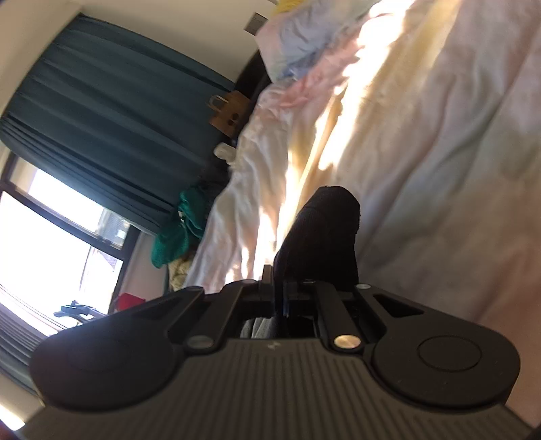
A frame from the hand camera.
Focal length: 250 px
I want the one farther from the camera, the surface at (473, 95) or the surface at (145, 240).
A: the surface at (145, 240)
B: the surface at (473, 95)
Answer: A: the surface at (145, 240)
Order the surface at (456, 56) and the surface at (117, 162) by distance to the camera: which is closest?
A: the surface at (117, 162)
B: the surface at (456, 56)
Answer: B: the surface at (456, 56)
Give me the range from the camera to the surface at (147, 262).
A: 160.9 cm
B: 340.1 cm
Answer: A: 160.9 cm
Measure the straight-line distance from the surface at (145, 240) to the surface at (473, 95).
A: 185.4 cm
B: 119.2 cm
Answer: A: 185.4 cm
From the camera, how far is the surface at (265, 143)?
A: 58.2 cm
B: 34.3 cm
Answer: A: 58.2 cm
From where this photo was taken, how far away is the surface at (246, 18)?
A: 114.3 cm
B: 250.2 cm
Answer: A: 114.3 cm
